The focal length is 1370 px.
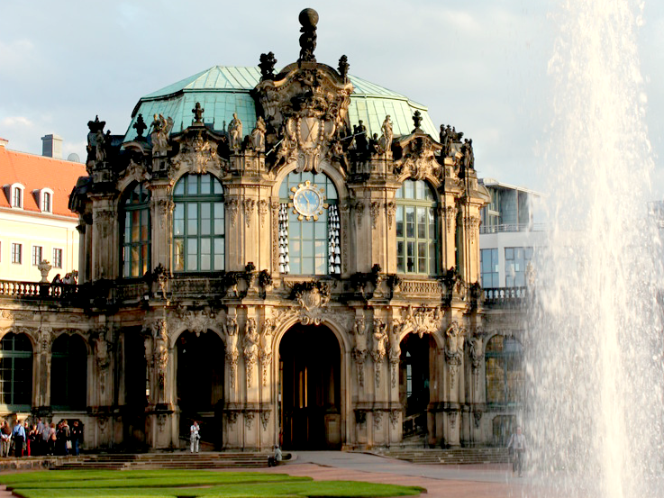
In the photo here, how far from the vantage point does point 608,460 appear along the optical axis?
3562cm

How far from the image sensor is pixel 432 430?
2425 inches

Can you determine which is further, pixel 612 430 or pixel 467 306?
pixel 467 306

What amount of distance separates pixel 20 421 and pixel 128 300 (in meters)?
7.09

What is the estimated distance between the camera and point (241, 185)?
59.6 m

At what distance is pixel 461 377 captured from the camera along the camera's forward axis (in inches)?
2440

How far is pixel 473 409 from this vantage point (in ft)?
205

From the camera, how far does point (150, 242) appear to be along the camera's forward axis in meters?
60.7

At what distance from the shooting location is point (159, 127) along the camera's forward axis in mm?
60406

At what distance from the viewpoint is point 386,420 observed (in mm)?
59562

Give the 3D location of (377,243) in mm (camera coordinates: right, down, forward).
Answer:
(2030, -239, 60656)

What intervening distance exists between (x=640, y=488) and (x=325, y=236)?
28.3 meters

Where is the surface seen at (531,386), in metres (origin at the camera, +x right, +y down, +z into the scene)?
(9.82, 6.80, 67.75)

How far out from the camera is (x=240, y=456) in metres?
55.6

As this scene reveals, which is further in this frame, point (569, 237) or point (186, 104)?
point (186, 104)

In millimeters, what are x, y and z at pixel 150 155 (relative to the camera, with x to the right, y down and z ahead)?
(-8024, -4152, 60844)

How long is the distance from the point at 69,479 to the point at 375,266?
2002 centimetres

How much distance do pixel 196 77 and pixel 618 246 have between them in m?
33.8

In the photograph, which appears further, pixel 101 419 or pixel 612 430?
pixel 101 419

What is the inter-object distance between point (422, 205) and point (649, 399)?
81.5ft

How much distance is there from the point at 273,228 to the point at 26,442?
13928 millimetres
